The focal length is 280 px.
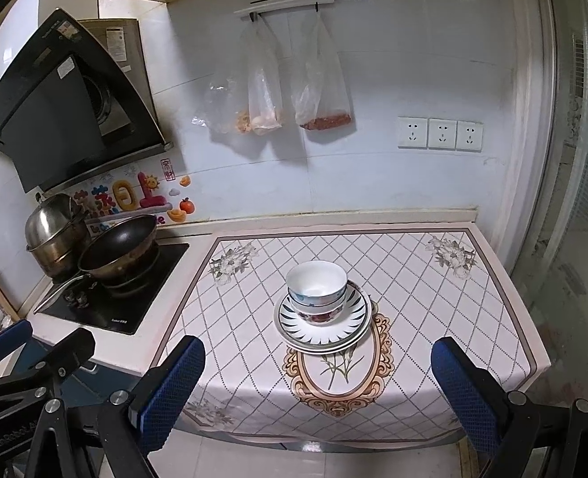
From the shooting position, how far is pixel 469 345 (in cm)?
43.8

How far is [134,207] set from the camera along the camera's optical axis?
0.949 metres

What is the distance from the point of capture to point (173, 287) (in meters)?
0.740

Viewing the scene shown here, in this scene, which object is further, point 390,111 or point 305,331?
point 390,111

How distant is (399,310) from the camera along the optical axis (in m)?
0.550

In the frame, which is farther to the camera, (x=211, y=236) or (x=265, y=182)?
(x=211, y=236)

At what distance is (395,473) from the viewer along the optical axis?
74.5cm

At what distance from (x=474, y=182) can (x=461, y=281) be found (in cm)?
34.2

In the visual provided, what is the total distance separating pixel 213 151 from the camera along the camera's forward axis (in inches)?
31.17

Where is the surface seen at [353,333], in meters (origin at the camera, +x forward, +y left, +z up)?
(0.491, -0.111, -0.177)

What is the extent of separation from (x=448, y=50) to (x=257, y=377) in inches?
34.89

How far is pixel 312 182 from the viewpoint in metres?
0.811

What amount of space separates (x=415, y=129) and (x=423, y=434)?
790 millimetres

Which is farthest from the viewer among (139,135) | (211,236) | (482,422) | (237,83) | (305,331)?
(211,236)

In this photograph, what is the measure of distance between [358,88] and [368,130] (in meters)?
0.123

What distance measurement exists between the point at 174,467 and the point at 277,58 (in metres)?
1.595

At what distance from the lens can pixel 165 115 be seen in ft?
2.397

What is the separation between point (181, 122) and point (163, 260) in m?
0.451

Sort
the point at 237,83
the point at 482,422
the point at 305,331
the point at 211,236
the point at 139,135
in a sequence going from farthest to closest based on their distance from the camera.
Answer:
the point at 211,236, the point at 139,135, the point at 237,83, the point at 305,331, the point at 482,422

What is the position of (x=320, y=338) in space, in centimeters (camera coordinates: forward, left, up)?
(50.0, -5.0, -18.8)

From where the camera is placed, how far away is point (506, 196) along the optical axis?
61.0 cm

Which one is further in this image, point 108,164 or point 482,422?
point 108,164

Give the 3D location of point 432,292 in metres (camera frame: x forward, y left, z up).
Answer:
(0.572, -0.318, -0.120)
